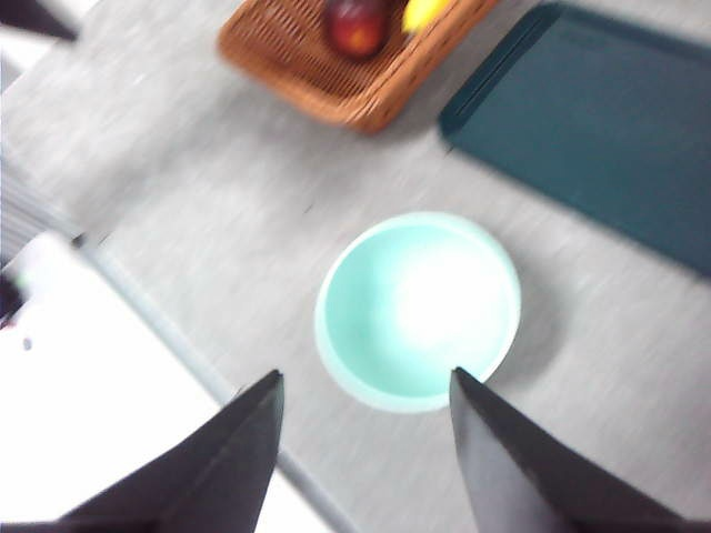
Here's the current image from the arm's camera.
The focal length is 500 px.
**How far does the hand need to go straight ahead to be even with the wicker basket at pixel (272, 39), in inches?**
16.3

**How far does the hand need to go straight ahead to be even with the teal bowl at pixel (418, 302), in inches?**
8.5

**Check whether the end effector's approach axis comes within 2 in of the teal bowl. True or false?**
false

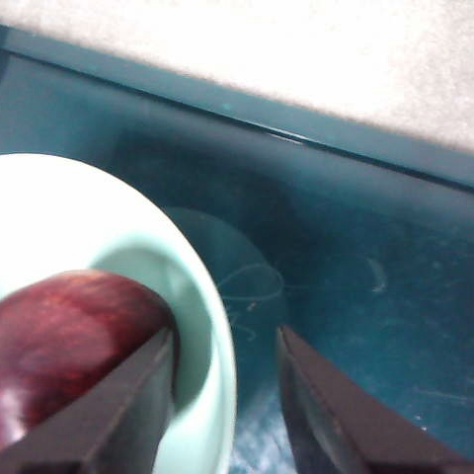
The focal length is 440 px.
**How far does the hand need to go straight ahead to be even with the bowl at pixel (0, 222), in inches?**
1.1

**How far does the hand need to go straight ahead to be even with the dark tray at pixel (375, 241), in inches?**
1.3

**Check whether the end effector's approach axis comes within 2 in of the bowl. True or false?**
false

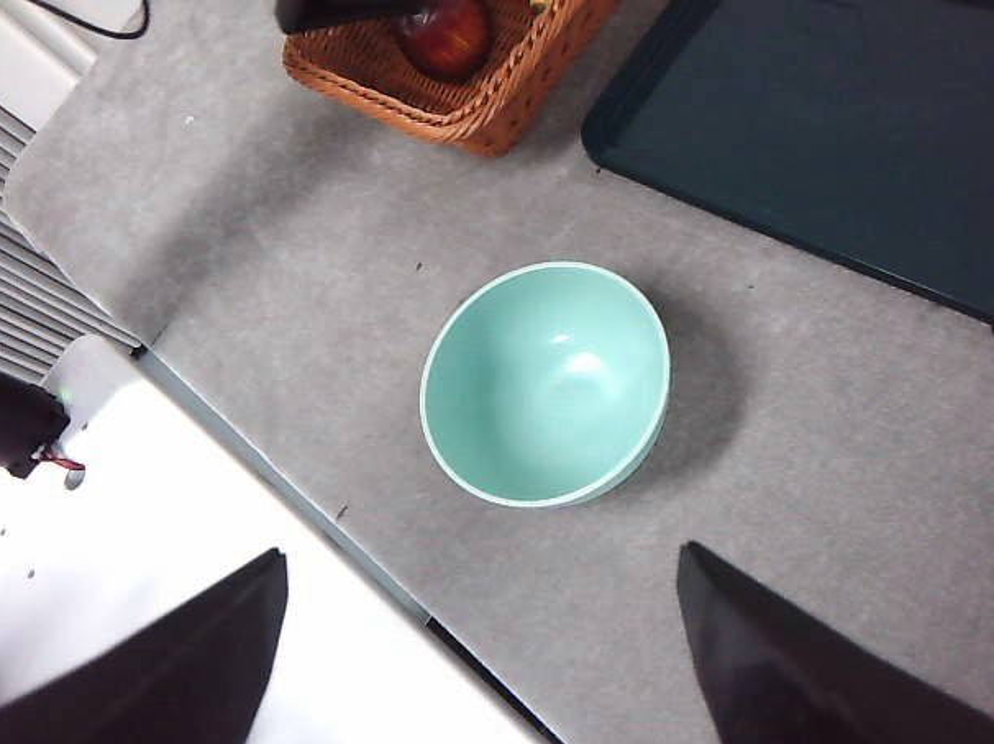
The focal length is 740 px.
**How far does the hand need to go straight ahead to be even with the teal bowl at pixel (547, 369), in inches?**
10.4

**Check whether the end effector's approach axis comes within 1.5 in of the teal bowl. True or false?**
false

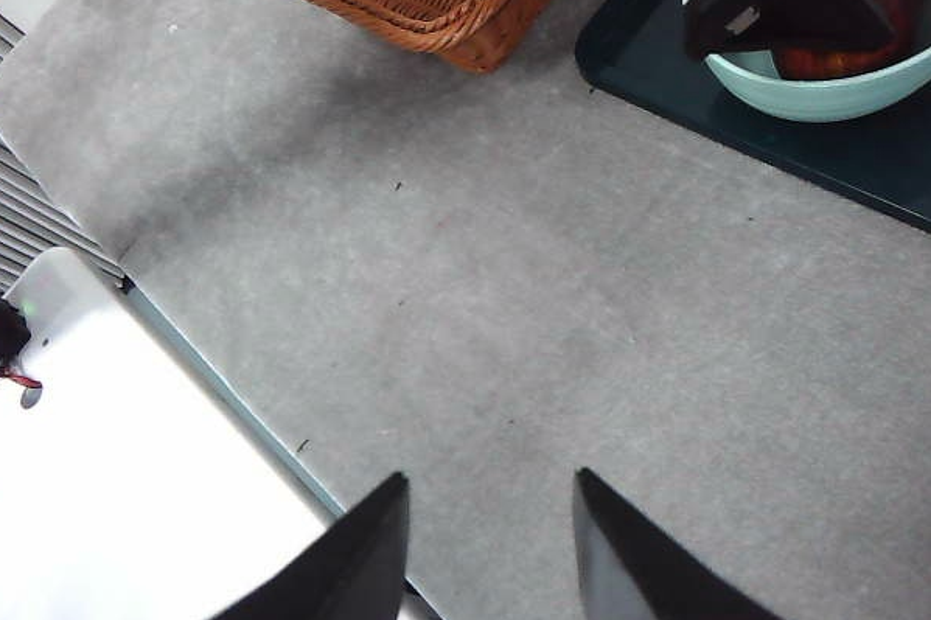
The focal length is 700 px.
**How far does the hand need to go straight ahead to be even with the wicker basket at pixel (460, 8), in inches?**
11.1

